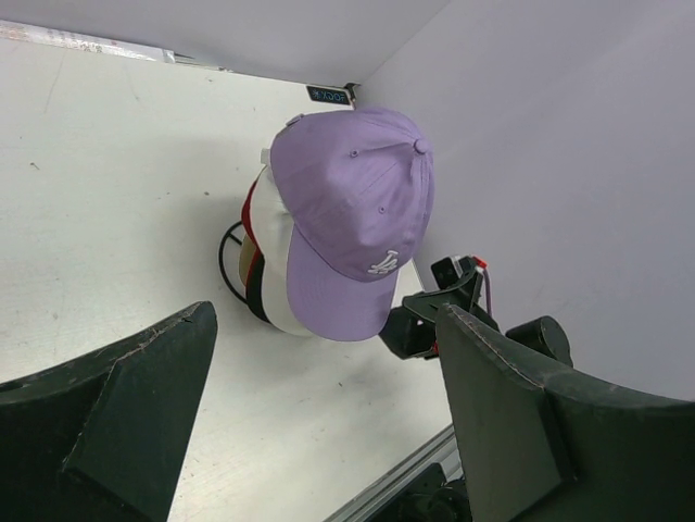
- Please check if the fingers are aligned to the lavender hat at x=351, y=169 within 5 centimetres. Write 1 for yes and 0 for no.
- 0
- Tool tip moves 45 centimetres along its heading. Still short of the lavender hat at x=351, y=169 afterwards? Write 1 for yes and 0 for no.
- 0
